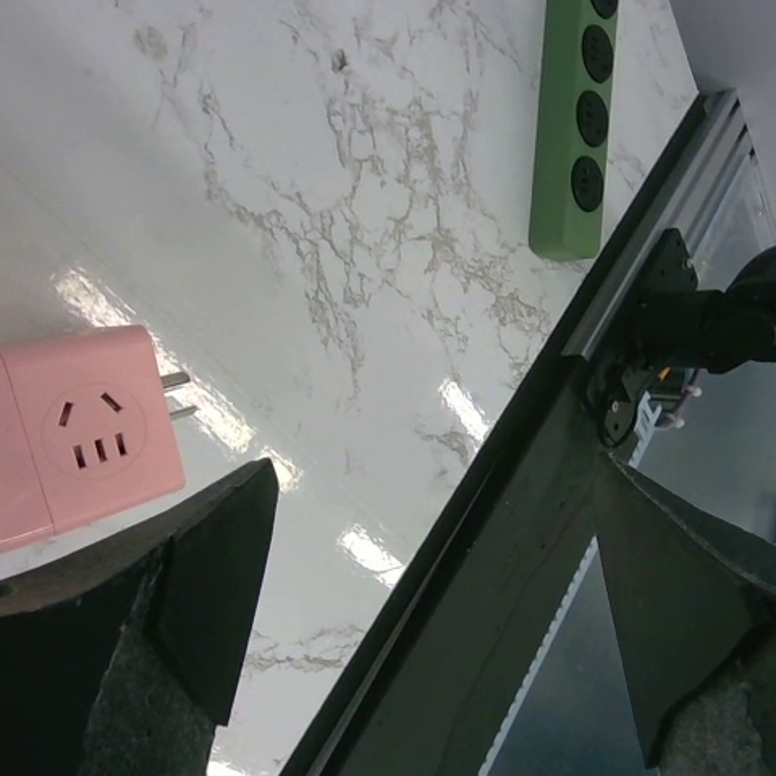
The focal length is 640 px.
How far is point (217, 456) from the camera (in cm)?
29.2
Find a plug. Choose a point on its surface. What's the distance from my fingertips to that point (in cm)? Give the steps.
Where the fingertips would meet: pixel (430, 470), depth: about 14.9 cm
Plug: pixel (57, 427), depth: about 19.4 cm
Forward = object depth - fingertip depth = 19.4 - 14.9 = 4.5 cm
Right of the fingertips: about -11.5 cm
Down from the fingertips: about -0.7 cm
Straight-line distance = sqrt(forward^2 + right^2 + down^2) = sqrt(4.5^2 + (-11.5)^2 + (-0.7)^2) = 12.4 cm
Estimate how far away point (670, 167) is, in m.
0.582
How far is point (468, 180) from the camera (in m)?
0.392
